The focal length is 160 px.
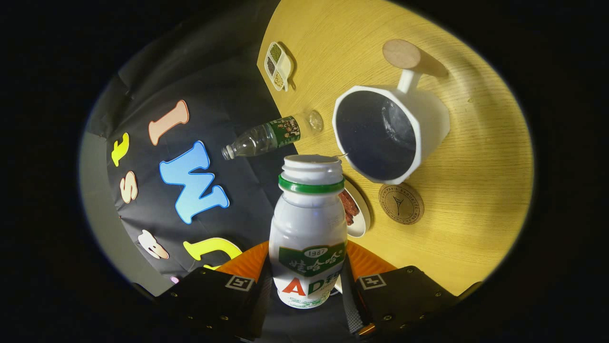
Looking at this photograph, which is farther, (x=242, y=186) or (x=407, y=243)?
(x=242, y=186)

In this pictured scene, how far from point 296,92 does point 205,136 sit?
1.588ft

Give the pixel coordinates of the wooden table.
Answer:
(476, 199)

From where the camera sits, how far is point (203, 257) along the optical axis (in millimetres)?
532

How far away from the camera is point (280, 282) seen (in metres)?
0.101

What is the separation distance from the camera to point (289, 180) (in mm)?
88

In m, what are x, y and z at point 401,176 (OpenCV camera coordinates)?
(0.061, -0.001, 0.090)

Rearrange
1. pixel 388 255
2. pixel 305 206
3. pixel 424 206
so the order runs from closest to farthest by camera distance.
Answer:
pixel 305 206 → pixel 424 206 → pixel 388 255

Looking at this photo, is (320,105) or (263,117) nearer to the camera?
(320,105)

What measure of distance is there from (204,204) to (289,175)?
0.656m

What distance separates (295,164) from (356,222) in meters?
0.363

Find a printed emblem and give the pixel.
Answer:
[401, 204]

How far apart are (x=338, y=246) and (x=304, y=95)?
0.345m

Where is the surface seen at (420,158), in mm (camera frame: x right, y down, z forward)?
(64, -13, 73)

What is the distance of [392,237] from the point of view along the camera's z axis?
305mm

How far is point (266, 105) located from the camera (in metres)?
0.619

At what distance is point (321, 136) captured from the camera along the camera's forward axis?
0.356 metres

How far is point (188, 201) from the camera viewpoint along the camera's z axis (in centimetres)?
53.6

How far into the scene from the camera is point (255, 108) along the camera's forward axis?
0.610 metres
